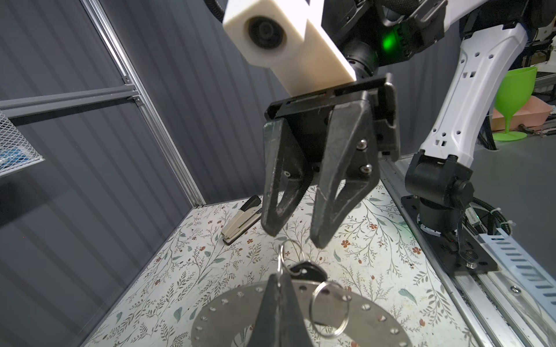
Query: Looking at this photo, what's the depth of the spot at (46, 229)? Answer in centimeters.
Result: ~42.3 centimeters.
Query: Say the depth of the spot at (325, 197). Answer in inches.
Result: ~4.4 inches.
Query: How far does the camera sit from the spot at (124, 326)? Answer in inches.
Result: ~16.8 inches.
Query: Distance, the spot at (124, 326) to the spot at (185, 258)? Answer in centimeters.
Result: ~17.2 centimeters.
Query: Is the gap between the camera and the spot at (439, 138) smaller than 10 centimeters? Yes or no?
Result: No.
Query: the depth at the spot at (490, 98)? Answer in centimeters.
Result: ~29.9 centimeters.
